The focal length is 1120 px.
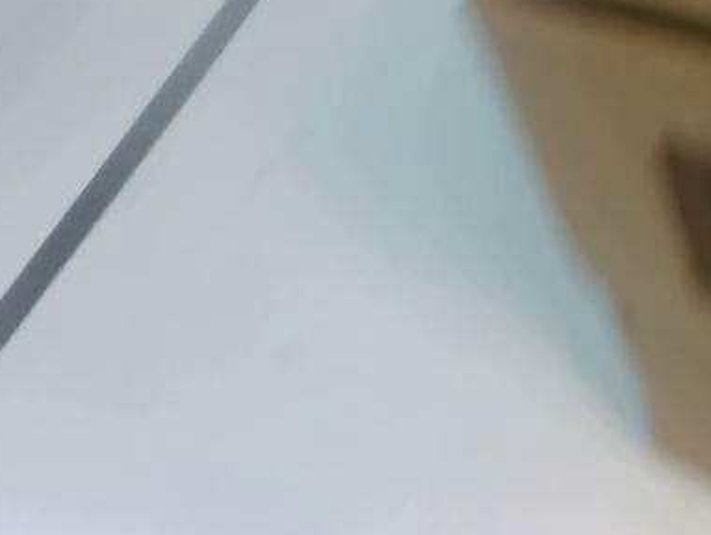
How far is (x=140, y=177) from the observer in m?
0.69

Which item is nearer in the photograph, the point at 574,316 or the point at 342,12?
the point at 574,316

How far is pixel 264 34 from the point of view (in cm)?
72.9

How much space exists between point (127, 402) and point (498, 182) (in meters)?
0.22

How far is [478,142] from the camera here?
0.60 meters

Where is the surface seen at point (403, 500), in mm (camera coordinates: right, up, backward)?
(21, -103, -493)

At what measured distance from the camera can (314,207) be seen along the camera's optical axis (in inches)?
24.40

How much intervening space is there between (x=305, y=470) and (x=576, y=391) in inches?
5.13

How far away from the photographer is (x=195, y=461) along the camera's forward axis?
54.6 cm

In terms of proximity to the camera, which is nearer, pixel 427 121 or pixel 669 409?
pixel 669 409

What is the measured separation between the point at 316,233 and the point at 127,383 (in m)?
0.13

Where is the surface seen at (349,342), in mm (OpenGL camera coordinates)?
(-3, -37, -555)

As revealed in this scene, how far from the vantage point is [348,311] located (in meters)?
0.57

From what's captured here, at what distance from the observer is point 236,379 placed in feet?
1.86

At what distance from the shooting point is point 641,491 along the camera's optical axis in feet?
1.49

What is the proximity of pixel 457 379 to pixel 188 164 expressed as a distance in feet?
0.80

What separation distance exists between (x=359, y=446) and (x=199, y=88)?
0.30 metres

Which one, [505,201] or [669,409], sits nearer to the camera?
[669,409]

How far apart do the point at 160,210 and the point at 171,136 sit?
0.06m

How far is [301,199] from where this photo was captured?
62.6cm

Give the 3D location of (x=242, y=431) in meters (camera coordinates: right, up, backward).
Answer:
(-0.054, -0.080, -0.547)
